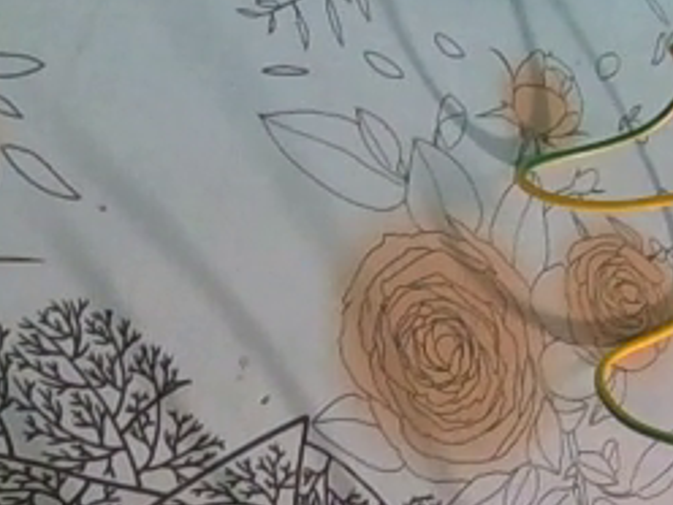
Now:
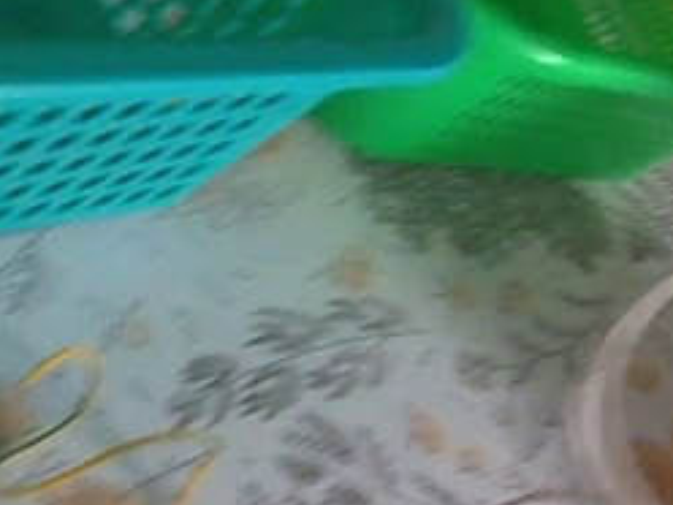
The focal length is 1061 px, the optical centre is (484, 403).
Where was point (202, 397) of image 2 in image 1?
out of view
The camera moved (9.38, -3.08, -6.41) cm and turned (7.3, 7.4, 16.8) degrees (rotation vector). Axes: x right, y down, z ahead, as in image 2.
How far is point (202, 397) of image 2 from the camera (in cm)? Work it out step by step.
Match in image 1: out of view, so can't triangulate
Depth by eye ≈ 30.2 cm
